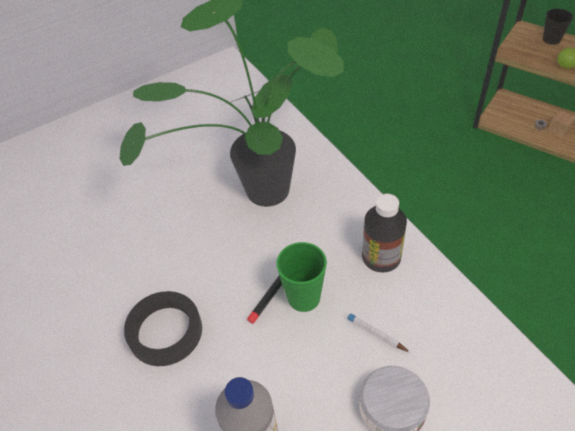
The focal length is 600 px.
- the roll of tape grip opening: 10.2 cm
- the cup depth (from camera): 84.9 cm
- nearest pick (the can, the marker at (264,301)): the can
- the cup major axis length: 9.6 cm
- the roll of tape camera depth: 79.6 cm
